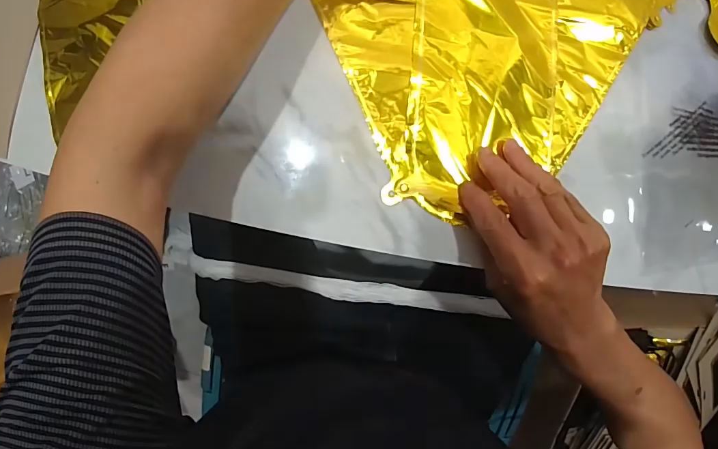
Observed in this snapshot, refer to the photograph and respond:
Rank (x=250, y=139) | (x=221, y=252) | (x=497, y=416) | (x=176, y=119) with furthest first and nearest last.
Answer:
(x=497, y=416)
(x=221, y=252)
(x=250, y=139)
(x=176, y=119)

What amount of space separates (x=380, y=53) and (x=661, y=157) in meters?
0.28

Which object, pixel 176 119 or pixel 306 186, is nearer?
pixel 176 119

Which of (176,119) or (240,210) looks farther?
(240,210)

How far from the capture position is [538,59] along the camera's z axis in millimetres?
301

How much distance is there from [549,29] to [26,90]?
1.620ft

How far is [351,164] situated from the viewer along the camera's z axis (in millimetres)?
311

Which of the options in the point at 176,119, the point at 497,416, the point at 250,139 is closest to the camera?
the point at 176,119

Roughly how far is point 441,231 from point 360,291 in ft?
0.68

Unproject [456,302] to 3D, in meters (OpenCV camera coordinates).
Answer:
(0.119, 0.097, 0.500)

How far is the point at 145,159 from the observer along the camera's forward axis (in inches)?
7.59

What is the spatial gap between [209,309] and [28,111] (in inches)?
12.96

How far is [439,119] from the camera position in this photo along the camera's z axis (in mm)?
308

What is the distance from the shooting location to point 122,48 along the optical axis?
172 mm

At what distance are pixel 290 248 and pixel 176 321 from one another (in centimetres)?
55.3

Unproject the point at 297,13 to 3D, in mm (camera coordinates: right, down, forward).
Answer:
(-47, -167, 301)

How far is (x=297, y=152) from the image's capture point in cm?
31.0

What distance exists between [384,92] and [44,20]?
13.63 inches

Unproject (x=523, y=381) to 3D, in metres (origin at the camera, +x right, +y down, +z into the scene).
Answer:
(0.283, 0.275, 0.647)

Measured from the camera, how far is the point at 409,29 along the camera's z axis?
0.30m

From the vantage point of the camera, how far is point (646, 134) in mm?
308

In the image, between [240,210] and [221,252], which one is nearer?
[240,210]

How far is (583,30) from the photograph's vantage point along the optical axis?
297 mm
